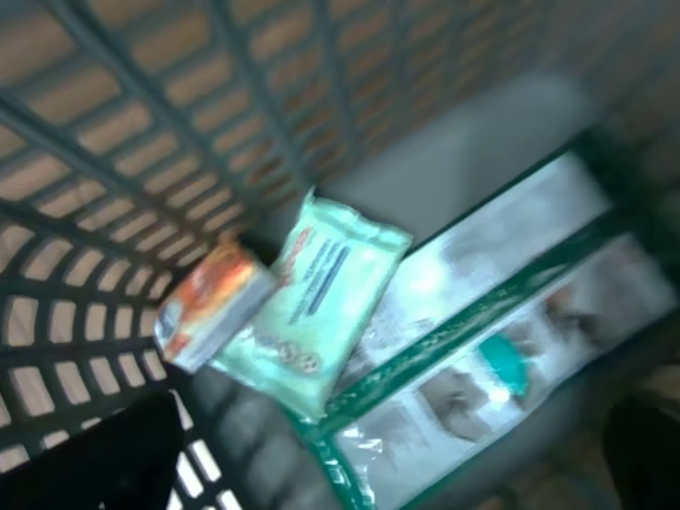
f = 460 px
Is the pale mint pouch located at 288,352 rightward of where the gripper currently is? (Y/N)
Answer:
N
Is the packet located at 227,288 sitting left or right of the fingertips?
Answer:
Going by the photo, left.
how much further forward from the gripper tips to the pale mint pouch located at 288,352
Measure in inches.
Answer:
6.4 in.
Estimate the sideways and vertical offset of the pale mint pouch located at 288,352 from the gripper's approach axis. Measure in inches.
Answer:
It's 2.5 in to the left and 4.3 in down.
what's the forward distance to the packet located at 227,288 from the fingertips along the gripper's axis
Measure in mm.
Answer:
Roughly 161 mm ahead of the tips.
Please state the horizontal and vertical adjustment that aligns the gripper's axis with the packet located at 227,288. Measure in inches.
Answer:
The sideways and vertical offset from the gripper's axis to the packet located at 227,288 is 3.7 in to the left and 2.5 in down.
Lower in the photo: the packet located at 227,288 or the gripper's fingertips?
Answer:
The gripper's fingertips are lower in the photo.
